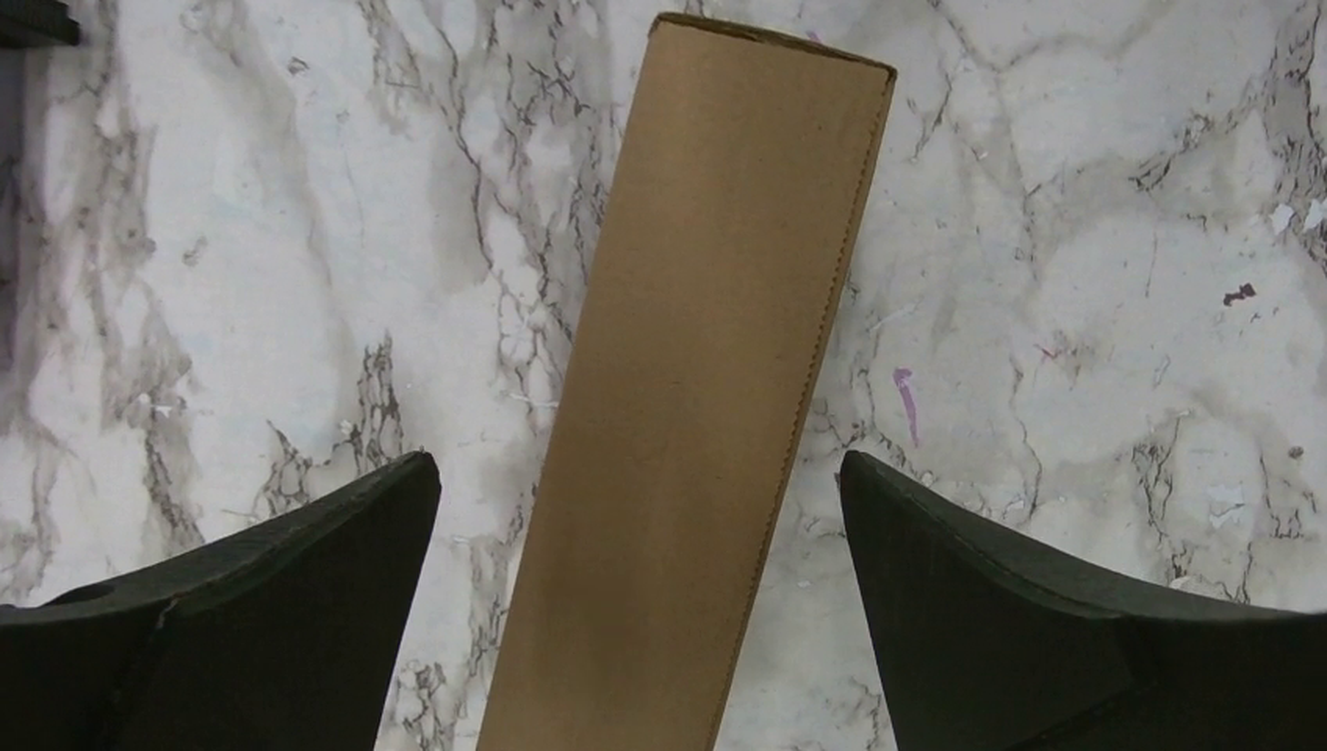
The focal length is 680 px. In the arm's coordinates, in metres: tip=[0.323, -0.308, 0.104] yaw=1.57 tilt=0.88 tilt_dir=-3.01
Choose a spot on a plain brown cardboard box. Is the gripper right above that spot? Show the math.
Plain brown cardboard box: at (758, 108)
Spot straight below the gripper: (636, 469)
Gap right in the picture ≈ 0.027 m
Gap up in the picture ≈ 0.074 m
Picture right, in the arm's axes = (cos(yaw), sin(yaw)) = (cos(1.57), sin(1.57)) = (0.001, 1.000)
Picture up, in the arm's axes = (-sin(yaw), cos(yaw)) = (-1.000, 0.001)
Move = gap right * picture right + gap up * picture up = 0.027 * (0.001, 1.000) + 0.074 * (-1.000, 0.001) = (-0.074, 0.027) m
Goal = tip + move = (0.323, -0.308) + (-0.074, 0.027) = (0.249, -0.281) m
Distance to move = sqrt((-0.074)^2 + 0.027^2) = 0.079 m
Lined up (within 0.02 m)? 0.079 >= 0.02, so no
